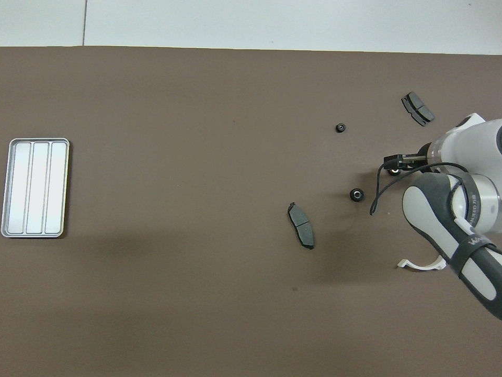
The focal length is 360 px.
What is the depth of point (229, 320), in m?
0.842
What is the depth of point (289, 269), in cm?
85.8
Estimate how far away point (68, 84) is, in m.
0.916
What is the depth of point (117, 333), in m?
0.831
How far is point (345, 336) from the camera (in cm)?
84.0
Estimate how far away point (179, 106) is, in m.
0.903
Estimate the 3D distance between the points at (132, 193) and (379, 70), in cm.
70.4
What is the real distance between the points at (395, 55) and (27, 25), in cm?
96.4
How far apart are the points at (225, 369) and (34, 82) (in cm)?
84.8
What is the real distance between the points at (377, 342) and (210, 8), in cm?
93.2
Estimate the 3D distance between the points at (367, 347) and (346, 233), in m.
0.266
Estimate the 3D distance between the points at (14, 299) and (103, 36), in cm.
68.1
